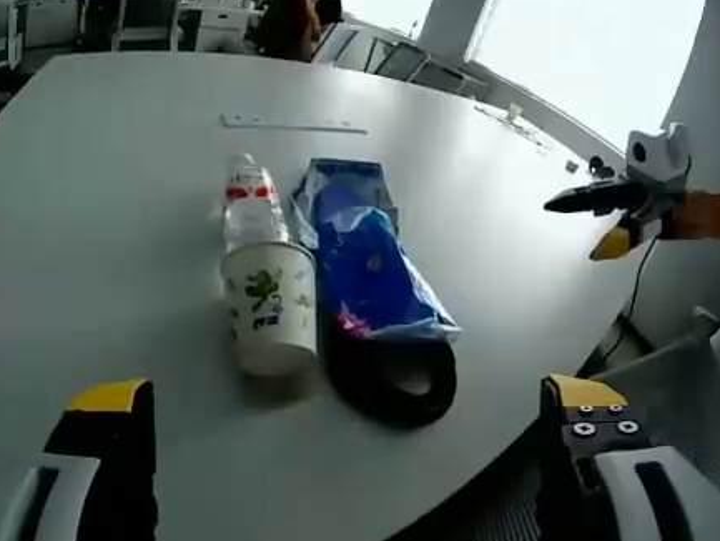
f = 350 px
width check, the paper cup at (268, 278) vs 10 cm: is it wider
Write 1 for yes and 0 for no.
0
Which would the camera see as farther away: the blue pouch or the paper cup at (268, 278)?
The blue pouch, by depth.
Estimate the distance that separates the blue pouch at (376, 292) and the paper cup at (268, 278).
Approximately 9.2 cm.
